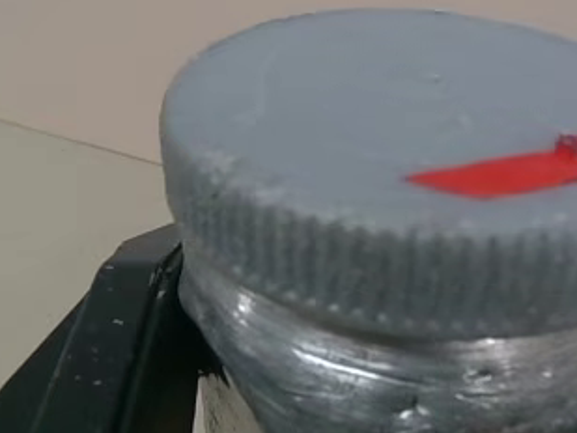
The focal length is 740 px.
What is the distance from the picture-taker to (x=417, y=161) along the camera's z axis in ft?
0.194

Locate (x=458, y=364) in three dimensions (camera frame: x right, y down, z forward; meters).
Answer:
(0.013, 0.012, 0.057)

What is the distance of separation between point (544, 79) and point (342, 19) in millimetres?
25

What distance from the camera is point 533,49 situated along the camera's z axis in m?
0.078

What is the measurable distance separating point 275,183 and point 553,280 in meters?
0.022

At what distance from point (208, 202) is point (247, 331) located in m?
0.012

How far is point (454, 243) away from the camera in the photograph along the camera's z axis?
0.172 feet

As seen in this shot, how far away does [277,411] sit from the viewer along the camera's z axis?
0.212 feet

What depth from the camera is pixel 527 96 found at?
0.069 metres

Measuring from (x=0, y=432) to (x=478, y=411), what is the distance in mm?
39

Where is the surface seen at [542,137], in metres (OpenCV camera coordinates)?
(0.022, -0.007, 0.062)

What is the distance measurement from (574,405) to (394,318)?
0.018 metres

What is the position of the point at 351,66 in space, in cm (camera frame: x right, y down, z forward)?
(0.6, -1.5, 7.5)

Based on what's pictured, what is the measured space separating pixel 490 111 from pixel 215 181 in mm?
26

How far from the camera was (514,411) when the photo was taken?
0.059m

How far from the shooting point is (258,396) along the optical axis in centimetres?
6.6

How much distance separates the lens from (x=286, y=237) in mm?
56

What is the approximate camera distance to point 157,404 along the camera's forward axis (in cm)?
6.9
